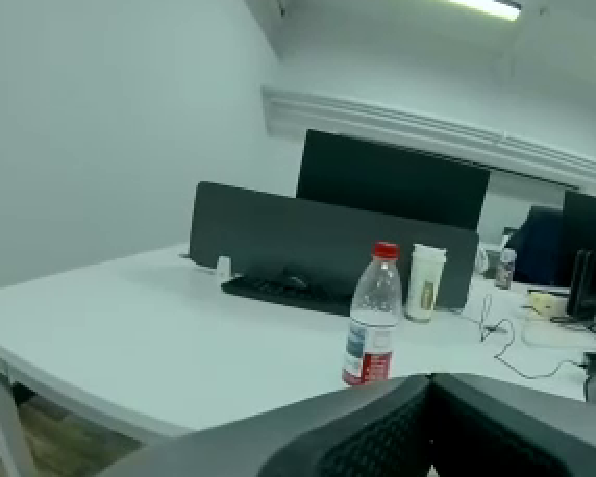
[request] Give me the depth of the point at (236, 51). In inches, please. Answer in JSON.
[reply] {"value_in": 103}
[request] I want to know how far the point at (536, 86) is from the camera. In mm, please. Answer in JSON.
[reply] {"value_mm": 2878}
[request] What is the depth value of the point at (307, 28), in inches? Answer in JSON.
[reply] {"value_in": 138}
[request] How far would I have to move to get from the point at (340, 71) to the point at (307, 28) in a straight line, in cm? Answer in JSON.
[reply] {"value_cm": 74}
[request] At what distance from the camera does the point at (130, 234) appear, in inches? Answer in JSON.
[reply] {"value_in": 74}
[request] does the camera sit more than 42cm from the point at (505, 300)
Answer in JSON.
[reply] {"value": true}
